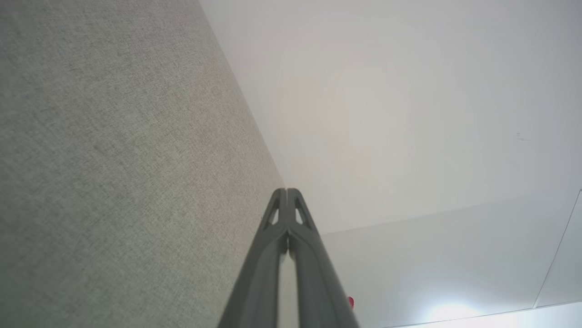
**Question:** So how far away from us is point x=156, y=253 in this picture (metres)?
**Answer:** 0.157 m

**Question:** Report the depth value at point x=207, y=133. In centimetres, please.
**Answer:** 24.3 cm

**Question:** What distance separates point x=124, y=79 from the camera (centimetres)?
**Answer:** 16.8 cm

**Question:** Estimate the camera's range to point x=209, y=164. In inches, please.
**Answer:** 9.1 in

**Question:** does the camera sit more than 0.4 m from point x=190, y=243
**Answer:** no

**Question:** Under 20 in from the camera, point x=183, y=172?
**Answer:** yes

